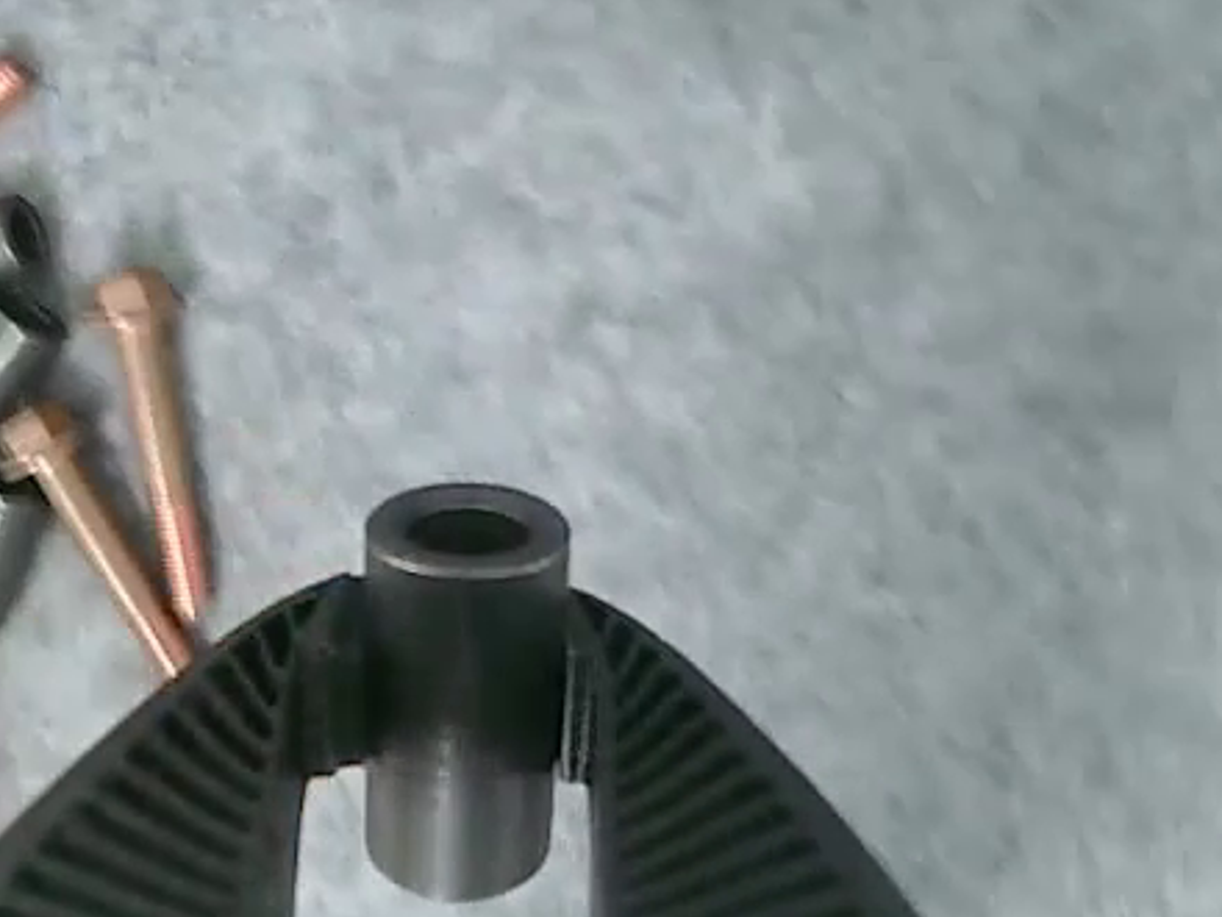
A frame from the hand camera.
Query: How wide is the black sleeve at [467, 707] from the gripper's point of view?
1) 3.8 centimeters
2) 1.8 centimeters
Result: 2
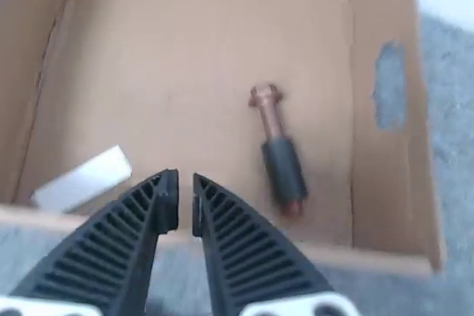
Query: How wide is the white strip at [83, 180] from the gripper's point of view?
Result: 1.9 centimeters
